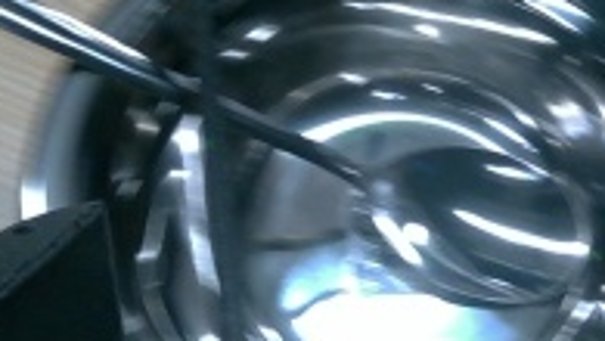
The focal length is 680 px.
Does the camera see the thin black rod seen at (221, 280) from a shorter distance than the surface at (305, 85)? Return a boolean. true
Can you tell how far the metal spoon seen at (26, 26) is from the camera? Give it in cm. About 12.7 cm from the camera.
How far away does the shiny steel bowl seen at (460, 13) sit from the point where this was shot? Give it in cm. 16.1 cm from the camera.
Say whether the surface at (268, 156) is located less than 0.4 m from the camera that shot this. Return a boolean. true
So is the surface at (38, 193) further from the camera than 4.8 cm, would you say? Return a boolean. true
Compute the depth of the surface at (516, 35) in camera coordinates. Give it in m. Estimated at 0.158 m.
